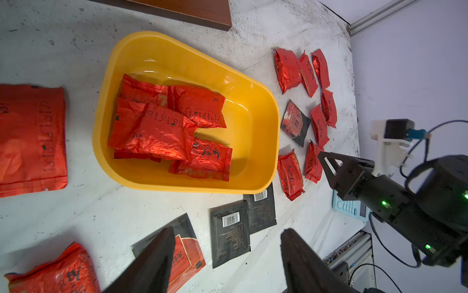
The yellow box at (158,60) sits 22.0 cm from the gripper's fingertips.
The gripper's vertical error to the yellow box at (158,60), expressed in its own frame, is 8.3 cm up.
